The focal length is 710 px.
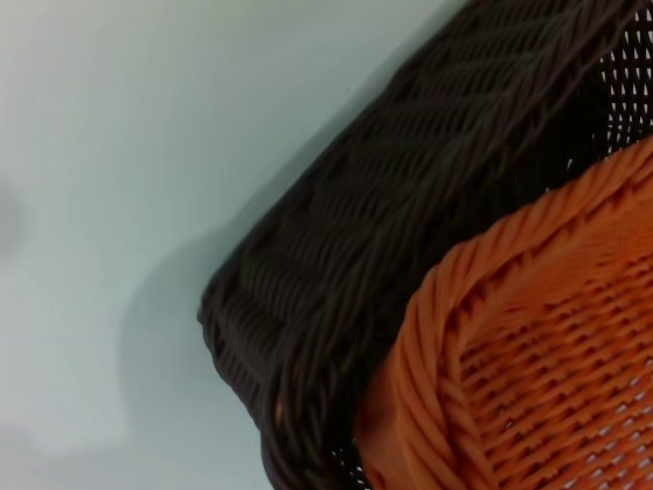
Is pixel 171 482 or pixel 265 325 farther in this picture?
pixel 171 482

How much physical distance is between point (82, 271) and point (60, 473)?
7.3cm

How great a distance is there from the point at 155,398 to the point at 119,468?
0.092 ft

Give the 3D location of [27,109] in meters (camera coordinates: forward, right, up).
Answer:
(0.204, -0.086, 0.039)

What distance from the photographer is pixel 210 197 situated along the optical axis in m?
0.251

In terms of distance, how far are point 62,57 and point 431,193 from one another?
0.371ft

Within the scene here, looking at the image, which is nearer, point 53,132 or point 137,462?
point 53,132

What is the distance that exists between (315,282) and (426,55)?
11.9cm

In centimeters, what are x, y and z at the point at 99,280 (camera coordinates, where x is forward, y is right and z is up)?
(23.3, -7.5, -1.2)

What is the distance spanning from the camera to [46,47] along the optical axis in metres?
0.202

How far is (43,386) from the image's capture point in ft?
0.761

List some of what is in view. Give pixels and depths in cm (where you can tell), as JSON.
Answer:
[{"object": "brown basket", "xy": [402, 252], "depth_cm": 18.7}, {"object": "orange basket", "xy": [565, 367]}]

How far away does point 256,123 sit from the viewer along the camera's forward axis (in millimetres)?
255

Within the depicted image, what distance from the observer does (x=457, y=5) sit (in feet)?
0.982

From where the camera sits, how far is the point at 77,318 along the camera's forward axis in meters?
0.232

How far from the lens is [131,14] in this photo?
21.5cm

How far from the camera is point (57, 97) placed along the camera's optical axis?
0.683 ft
